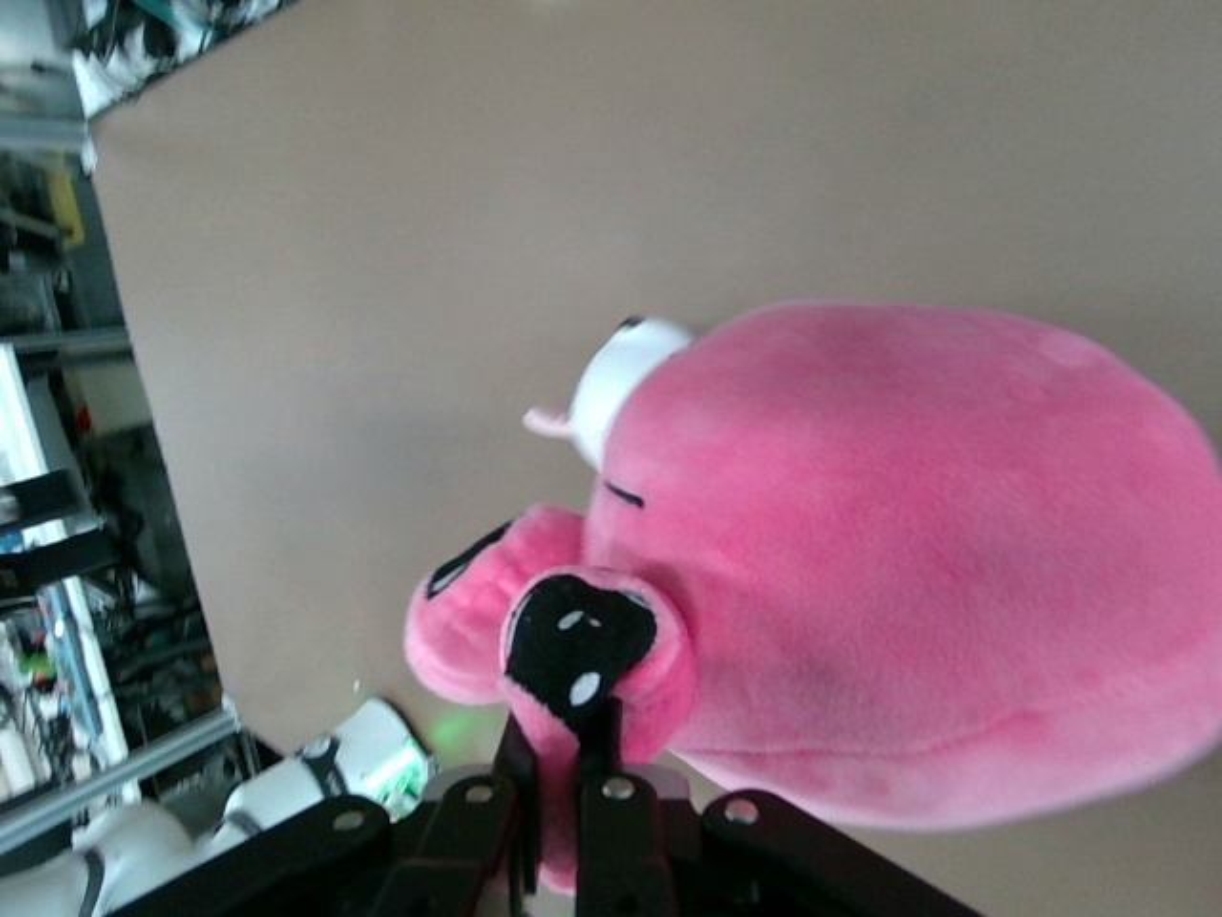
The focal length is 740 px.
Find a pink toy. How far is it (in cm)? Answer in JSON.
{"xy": [888, 568], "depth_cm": 17.3}
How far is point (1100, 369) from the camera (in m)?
0.19
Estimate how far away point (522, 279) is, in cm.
73.4
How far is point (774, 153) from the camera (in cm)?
54.4
